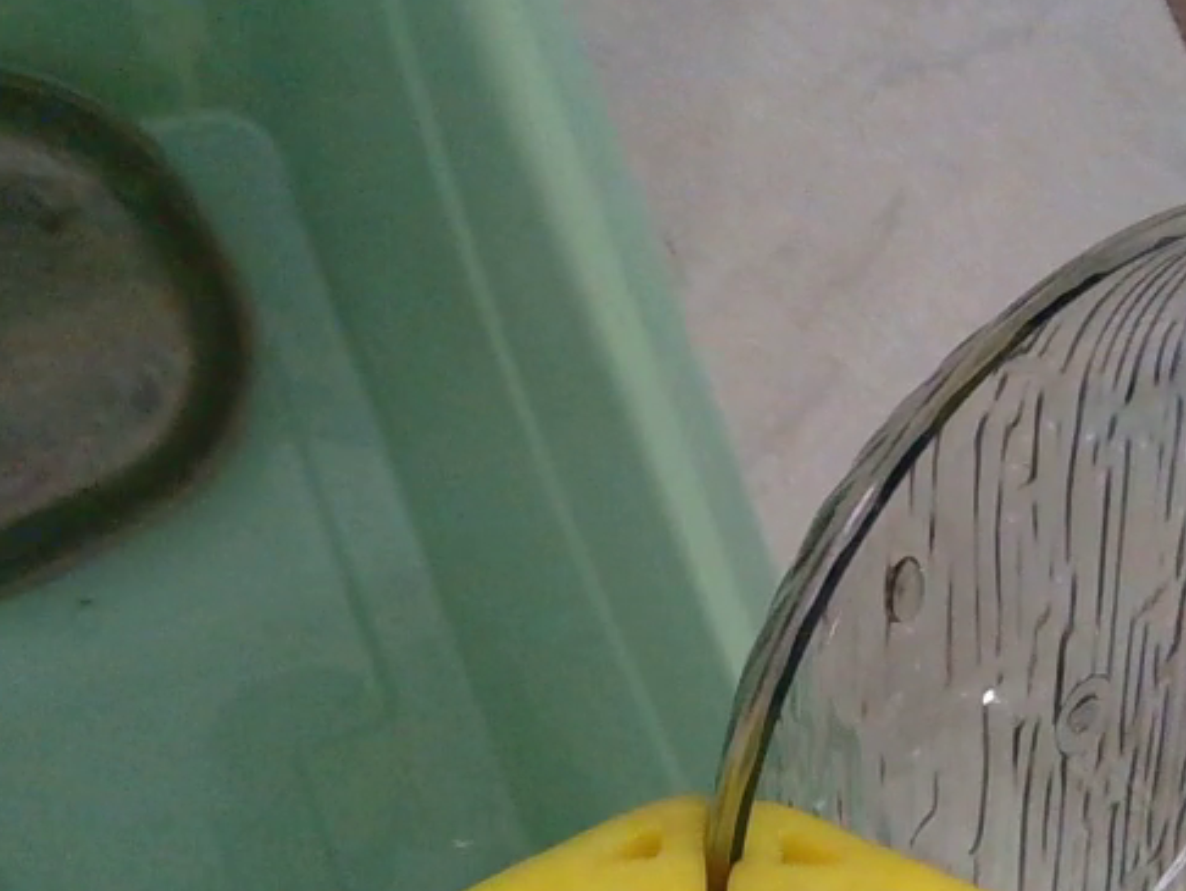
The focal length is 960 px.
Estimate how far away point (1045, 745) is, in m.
0.14
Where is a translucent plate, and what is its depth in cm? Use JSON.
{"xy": [1111, 645], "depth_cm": 14.0}
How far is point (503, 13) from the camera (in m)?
0.18
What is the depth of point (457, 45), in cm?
19.0
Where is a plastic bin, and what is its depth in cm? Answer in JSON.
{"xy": [440, 628], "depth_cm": 32.9}
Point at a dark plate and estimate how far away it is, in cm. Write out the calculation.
Location: (93, 306)
Edges: (96, 108), (96, 540)
Apparent size = 540 - 108 = 432 px
Real size ≈ 12.8 cm
Depth = focal length × real size / apparent size = 960 × 12.8 / 432 = 28.4 cm
